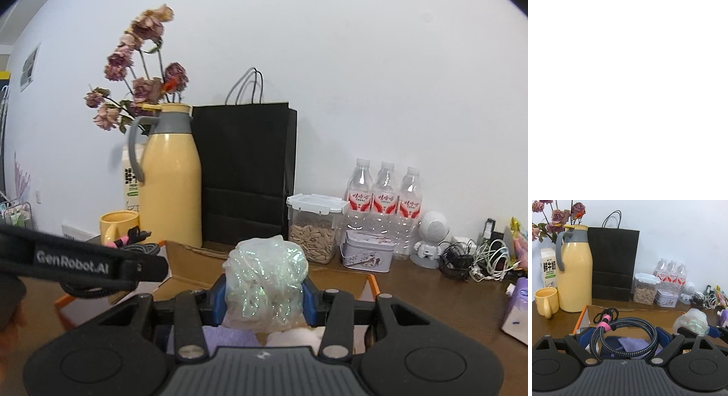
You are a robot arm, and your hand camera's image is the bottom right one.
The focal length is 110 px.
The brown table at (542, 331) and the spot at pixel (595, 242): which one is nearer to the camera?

The brown table at (542, 331)

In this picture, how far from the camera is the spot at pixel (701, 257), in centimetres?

57.9 centimetres

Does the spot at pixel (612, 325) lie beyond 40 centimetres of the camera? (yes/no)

No

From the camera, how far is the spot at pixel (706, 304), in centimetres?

62.5 centimetres

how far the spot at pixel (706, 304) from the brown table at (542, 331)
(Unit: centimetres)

86.3 centimetres

